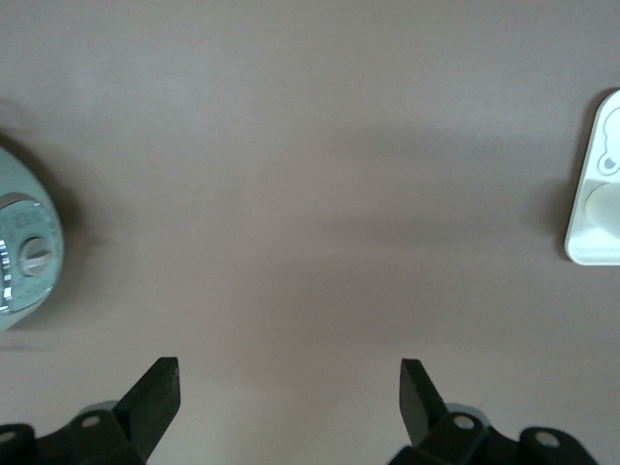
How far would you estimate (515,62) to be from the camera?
1.398ft

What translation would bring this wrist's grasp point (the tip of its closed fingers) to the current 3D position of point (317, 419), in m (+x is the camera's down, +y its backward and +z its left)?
(0.214, -0.399, -0.017)

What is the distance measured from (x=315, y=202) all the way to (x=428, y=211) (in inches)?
5.67

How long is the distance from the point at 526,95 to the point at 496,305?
10.81 inches

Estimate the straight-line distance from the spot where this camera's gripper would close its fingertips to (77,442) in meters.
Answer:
0.085

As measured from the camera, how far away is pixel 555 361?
1.816ft

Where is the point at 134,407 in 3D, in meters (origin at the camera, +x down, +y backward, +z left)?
(0.053, -0.116, 0.056)

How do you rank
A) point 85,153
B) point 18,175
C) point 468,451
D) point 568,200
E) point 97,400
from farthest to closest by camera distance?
1. point 97,400
2. point 568,200
3. point 85,153
4. point 18,175
5. point 468,451

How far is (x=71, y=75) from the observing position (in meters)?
0.409

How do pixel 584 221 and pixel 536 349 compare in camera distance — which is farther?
pixel 536 349

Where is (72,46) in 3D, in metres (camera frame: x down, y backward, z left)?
(-0.205, -0.401, 0.259)

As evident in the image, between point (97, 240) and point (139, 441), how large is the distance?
16.19 inches

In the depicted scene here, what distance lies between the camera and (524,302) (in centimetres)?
52.1

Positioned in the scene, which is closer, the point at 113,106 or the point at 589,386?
the point at 113,106

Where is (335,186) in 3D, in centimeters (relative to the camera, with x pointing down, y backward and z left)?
(-6.1, -45.9, -2.8)

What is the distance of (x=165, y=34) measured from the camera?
0.401 metres

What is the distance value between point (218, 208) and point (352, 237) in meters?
0.171

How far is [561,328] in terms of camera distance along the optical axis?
0.536 m

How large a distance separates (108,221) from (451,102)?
1.431 feet

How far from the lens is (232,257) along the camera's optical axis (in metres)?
0.480

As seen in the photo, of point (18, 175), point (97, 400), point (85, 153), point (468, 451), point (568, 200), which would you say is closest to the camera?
point (468, 451)

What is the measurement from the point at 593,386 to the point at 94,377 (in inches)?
29.10

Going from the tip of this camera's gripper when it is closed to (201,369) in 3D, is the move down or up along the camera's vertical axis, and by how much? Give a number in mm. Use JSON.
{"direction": "down", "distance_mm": 125}

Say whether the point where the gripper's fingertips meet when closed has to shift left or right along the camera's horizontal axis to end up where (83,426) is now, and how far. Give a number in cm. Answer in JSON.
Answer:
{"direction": "left", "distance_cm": 5.3}

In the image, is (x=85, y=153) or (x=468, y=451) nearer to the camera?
(x=468, y=451)

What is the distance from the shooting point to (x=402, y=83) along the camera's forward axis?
0.428m

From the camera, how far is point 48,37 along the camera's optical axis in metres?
0.397
